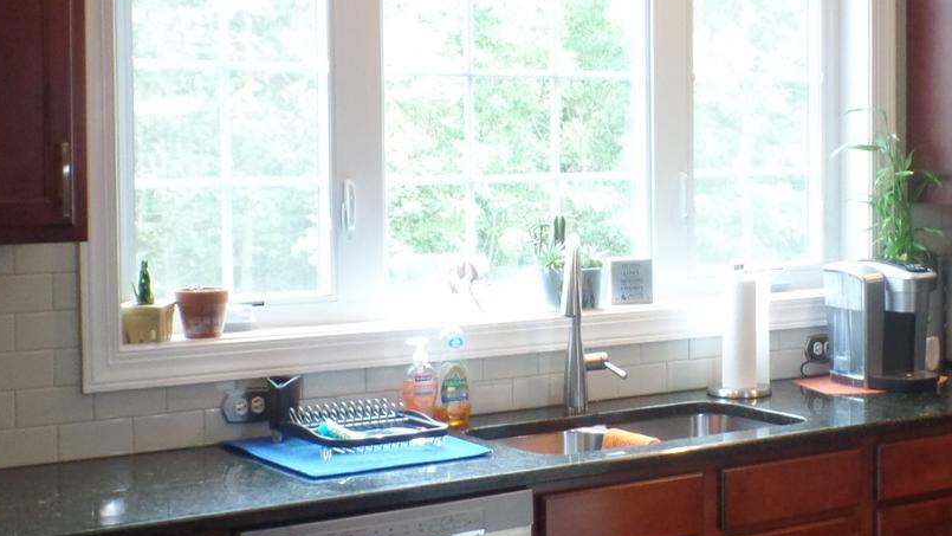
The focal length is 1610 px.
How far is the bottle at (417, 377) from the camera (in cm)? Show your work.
Endpoints: (423, 339), (418, 414)
Actual size ≈ 16.9 cm
Size in pixels = √((423 - 418)² + (414 - 339)²) = 75 px
Depth = focal length · actual size / size in pixels = 1610 · 16.9 / 75 = 362.8 cm
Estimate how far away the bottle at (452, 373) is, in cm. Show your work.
Endpoints: (455, 328), (454, 430)
Actual size ≈ 23.3 cm
Size in pixels = √((455 - 454)² + (430 - 328)²) = 102 px
Depth = focal length · actual size / size in pixels = 1610 · 23.3 / 102 = 367.8 cm
